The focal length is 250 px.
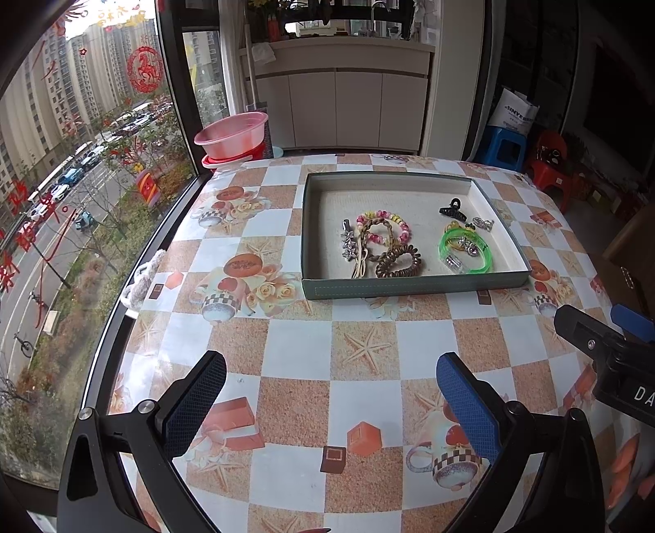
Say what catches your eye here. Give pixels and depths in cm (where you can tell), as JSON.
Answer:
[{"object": "green bangle", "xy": [483, 262]}, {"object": "brown coil hair tie", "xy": [395, 260]}, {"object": "counter", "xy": [298, 349], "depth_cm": 24.3}, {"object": "beaded bracelet", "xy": [395, 219]}, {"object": "shallow tray", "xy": [414, 283], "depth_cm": 25.5}, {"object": "silver clip", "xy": [348, 243], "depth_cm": 31.2}]

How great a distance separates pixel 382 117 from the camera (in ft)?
4.533

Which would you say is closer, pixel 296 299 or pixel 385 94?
pixel 296 299

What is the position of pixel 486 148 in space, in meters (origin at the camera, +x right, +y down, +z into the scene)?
(1.105, -0.933, 1.354)

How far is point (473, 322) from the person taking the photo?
251 mm

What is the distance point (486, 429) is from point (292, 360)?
7.82 inches

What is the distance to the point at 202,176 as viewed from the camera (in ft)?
4.057

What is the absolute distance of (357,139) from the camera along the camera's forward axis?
1535 mm

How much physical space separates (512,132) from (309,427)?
6.352 feet

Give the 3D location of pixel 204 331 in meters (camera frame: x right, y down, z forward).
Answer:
(-0.141, 0.057, 0.254)

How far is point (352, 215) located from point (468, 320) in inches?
8.39

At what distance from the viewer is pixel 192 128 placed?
101.2cm

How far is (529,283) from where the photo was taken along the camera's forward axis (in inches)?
10.97

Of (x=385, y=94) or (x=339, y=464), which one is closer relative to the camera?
(x=339, y=464)

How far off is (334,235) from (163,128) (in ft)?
3.842

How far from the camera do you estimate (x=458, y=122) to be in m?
1.207

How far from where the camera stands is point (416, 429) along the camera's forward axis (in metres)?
0.190

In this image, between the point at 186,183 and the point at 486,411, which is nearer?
the point at 486,411
